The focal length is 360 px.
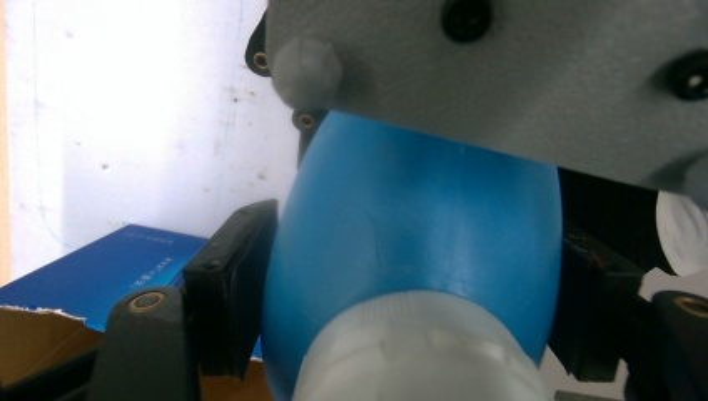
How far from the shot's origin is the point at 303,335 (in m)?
0.07

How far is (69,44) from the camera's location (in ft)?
1.08

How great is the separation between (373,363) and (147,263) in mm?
312

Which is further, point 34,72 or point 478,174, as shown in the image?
point 34,72

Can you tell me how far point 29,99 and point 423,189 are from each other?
0.43 m

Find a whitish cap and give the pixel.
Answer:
[418, 351]

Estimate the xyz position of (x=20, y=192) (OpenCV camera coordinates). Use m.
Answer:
(-0.339, -0.008, 0.366)

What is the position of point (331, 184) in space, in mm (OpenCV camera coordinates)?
(-4, -3, 68)

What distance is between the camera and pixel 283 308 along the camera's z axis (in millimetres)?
72

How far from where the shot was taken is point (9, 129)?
1.145ft

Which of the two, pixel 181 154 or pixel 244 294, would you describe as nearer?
pixel 244 294

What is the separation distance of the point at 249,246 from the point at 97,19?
14.31 inches

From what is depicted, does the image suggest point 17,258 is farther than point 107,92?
Yes

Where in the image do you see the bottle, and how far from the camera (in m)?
(418,226), 0.063 m

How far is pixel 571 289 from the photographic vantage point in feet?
0.26

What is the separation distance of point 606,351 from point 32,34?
1.522 ft

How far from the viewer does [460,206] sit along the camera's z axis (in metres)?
0.06

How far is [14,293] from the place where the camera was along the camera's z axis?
236mm

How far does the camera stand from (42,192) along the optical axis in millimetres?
366
